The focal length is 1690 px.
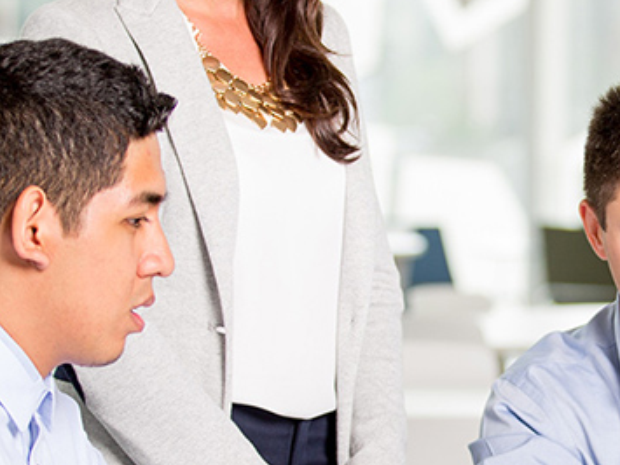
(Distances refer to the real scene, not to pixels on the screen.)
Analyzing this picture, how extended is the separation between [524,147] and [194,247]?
6.81 meters

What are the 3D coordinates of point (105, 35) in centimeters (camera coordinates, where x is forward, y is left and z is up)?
(189, 22, 22)

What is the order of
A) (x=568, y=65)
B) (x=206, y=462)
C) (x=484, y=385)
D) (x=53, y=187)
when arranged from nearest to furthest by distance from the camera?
(x=53, y=187) → (x=206, y=462) → (x=484, y=385) → (x=568, y=65)

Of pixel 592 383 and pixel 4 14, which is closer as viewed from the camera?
pixel 592 383

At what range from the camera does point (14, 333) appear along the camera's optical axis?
1.43 meters

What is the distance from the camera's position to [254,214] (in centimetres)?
190

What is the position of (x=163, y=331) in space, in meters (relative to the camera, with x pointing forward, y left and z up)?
(1.84, 0.16, -0.11)

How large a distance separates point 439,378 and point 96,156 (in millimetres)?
2196

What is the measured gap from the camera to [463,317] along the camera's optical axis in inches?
167

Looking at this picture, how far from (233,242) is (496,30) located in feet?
22.6

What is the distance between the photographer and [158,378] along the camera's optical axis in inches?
70.4

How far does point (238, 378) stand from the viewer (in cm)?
188

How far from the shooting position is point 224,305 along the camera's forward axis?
185 cm

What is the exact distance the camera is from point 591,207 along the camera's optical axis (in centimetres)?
188

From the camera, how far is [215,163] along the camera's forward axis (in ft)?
6.09

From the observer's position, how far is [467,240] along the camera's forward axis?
8634 mm

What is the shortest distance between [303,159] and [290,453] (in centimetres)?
33

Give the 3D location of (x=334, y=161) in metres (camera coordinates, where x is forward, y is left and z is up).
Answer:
(1.97, -0.03, 0.08)

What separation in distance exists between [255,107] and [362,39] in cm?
684

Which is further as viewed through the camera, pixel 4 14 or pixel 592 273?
pixel 4 14

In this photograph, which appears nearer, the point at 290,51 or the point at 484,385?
the point at 290,51

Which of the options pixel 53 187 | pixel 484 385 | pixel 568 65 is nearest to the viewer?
pixel 53 187

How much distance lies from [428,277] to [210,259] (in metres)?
5.21
